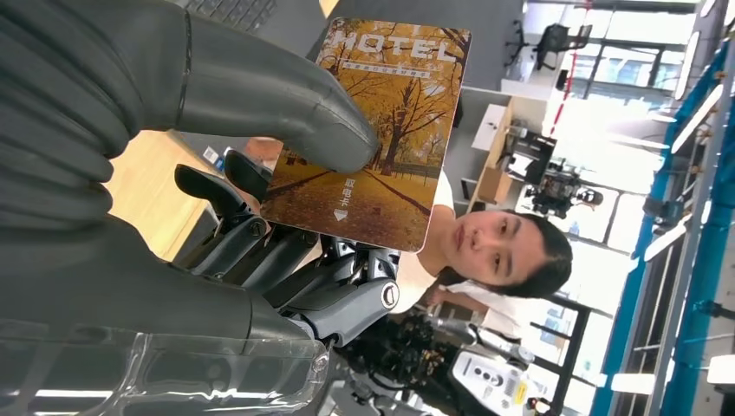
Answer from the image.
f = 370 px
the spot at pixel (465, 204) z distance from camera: 9.0 ft
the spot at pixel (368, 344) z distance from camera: 6.8 ft
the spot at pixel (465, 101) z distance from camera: 10.4 ft
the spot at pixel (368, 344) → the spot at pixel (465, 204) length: 4.1 ft
